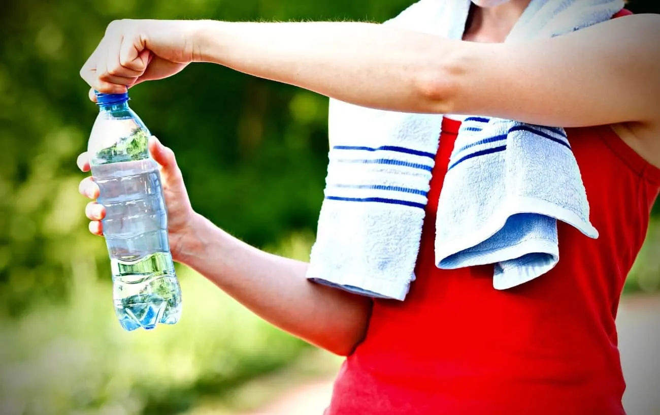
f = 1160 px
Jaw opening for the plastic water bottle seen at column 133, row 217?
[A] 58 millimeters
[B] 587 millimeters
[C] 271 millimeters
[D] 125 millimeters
A
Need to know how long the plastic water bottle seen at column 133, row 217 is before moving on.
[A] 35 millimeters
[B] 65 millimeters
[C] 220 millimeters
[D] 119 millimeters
C
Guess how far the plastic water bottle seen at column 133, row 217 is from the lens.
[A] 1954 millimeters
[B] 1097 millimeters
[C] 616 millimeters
B
